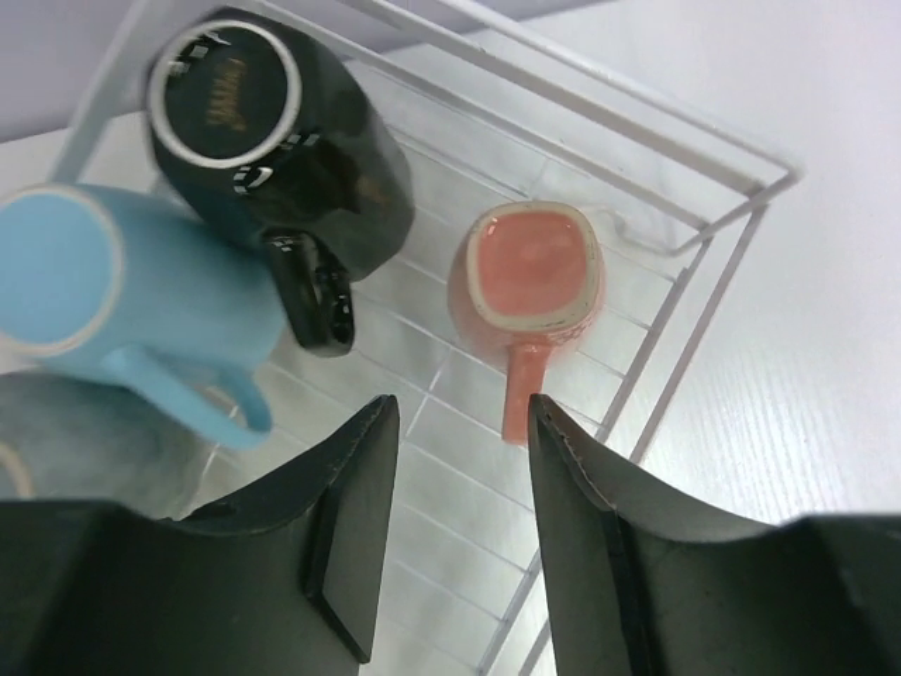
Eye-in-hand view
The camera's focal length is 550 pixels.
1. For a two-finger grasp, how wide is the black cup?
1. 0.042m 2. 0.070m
2
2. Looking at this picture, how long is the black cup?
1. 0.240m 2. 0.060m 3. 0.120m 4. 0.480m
3
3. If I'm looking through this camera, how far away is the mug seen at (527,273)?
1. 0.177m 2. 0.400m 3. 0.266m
1
